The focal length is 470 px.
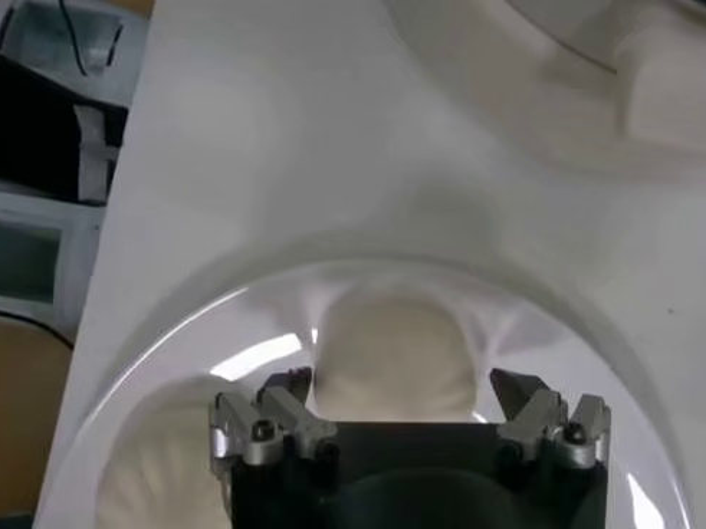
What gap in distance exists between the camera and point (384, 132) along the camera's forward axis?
268 millimetres

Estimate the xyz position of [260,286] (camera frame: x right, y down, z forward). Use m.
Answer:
(-0.044, 0.011, 0.231)

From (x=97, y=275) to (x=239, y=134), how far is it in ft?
0.361

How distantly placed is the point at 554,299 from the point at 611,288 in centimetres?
3.4

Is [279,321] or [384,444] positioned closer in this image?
[384,444]

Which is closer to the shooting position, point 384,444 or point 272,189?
point 384,444

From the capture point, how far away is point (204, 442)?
207mm

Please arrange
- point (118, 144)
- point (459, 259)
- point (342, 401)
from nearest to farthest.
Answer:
point (342, 401) → point (459, 259) → point (118, 144)

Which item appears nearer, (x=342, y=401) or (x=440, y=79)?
(x=342, y=401)

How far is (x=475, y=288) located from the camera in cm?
22.8

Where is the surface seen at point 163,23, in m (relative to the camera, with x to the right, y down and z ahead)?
(-0.111, -0.141, 0.282)

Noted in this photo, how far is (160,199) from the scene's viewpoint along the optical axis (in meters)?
0.269

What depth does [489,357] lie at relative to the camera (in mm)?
235

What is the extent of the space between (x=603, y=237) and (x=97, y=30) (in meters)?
0.933

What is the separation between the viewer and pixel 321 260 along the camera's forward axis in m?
0.260

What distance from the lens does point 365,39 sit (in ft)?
0.902

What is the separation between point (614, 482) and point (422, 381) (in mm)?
112

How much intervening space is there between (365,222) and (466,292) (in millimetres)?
70

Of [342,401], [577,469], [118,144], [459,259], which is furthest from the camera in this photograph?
[118,144]

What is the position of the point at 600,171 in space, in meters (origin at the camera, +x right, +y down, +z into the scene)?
(0.142, -0.053, 0.261)

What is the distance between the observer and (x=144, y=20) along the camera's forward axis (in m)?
0.844

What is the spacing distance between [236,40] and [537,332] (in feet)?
0.767

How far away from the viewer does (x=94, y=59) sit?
87.7 cm
